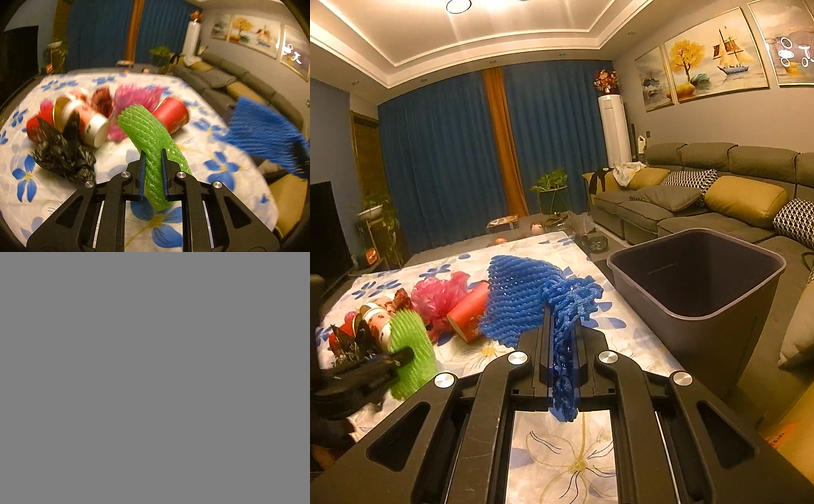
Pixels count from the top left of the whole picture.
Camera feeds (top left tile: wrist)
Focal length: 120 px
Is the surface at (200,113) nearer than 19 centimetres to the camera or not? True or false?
false
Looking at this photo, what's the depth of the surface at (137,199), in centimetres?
Estimated at 6.2 centimetres.
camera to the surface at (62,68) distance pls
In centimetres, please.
That's 150.2 centimetres.
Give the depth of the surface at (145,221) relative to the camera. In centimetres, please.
Maybe 11.8 centimetres.
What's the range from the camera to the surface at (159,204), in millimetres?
That's 95 millimetres.
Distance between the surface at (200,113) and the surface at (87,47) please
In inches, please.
About 125.8 inches apart.
